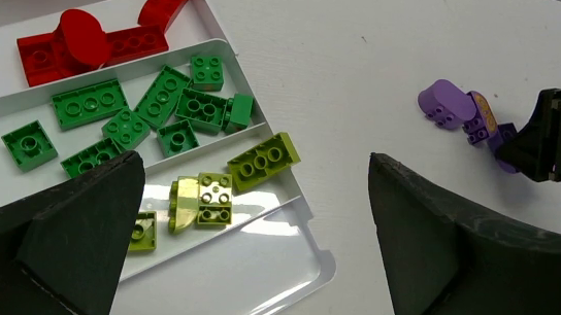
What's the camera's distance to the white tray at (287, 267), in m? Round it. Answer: 0.39 m
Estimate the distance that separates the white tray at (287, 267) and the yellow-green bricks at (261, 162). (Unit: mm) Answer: 104 mm
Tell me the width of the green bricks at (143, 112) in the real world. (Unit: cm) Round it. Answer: 3 cm
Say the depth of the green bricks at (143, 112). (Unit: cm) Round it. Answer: 40 cm
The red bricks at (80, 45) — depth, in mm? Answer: 370 mm
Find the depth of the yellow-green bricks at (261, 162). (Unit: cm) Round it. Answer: 39 cm
